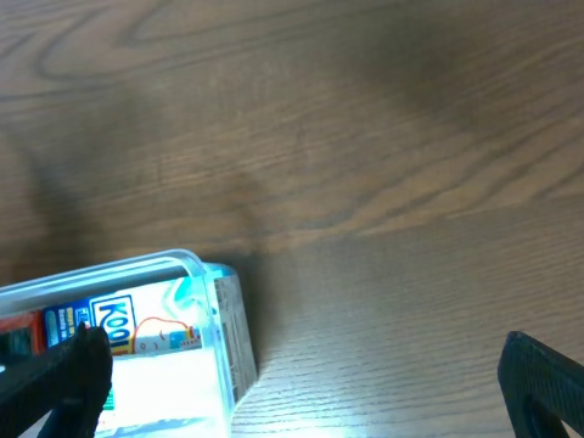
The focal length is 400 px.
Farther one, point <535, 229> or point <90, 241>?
point <90, 241>

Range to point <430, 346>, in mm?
310 mm

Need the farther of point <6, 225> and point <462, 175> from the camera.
point <6, 225>

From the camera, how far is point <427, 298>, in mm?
314 mm

